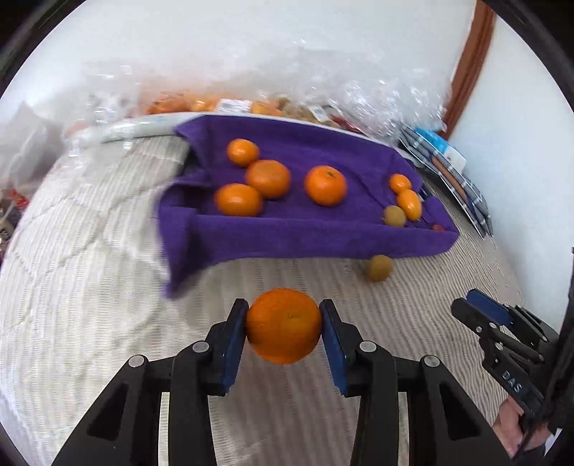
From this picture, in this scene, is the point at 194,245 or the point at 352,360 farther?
the point at 194,245

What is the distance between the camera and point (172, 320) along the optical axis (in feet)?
0.429

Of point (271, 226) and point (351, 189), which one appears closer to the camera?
point (271, 226)

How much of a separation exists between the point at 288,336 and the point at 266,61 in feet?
1.481

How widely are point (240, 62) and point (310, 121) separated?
18.3 centimetres

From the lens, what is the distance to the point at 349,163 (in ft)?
0.978

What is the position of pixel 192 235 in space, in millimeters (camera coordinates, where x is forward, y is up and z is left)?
(135, 8, 60)

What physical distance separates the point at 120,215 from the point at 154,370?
0.565 feet

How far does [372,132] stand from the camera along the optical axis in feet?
1.143

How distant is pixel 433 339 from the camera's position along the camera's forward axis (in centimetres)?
16.1

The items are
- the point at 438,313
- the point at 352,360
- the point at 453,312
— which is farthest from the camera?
the point at 438,313

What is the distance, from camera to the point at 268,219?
0.506 feet

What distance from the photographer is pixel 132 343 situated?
11.2 centimetres

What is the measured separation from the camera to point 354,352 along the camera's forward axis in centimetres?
7.4

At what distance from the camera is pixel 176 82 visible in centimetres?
30.3

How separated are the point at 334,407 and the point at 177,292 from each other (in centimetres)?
13.6

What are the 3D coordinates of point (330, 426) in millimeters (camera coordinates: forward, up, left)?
(107, -117, -31)
